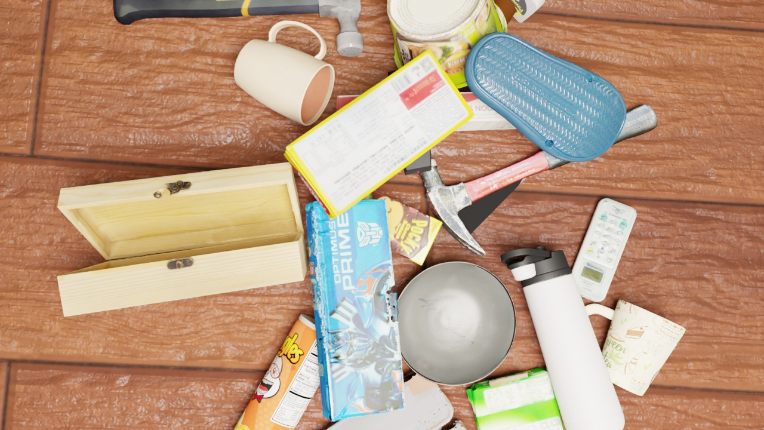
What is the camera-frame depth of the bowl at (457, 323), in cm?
67.9
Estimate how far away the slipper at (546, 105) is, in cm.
63.7
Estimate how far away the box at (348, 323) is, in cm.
62.0
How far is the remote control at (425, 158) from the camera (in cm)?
64.6
